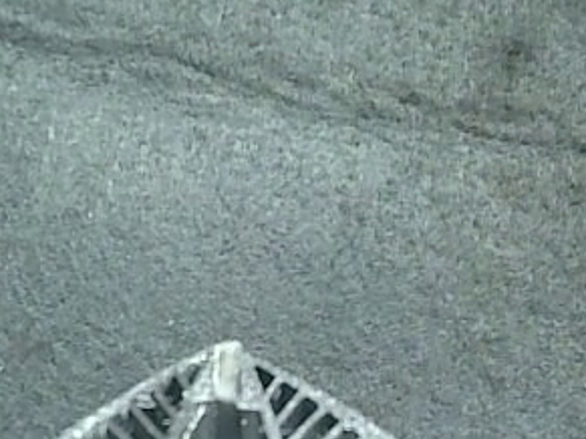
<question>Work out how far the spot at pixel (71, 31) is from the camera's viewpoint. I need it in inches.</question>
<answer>approximately 7.3 inches</answer>
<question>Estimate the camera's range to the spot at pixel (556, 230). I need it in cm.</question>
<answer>approximately 18.6 centimeters</answer>
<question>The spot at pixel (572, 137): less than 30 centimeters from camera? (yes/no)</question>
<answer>yes</answer>
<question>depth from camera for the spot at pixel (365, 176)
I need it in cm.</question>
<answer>approximately 18.3 centimeters</answer>
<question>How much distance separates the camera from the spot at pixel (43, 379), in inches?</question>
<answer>approximately 6.3 inches</answer>
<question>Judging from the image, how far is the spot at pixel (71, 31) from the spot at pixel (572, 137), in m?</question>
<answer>approximately 0.107 meters</answer>
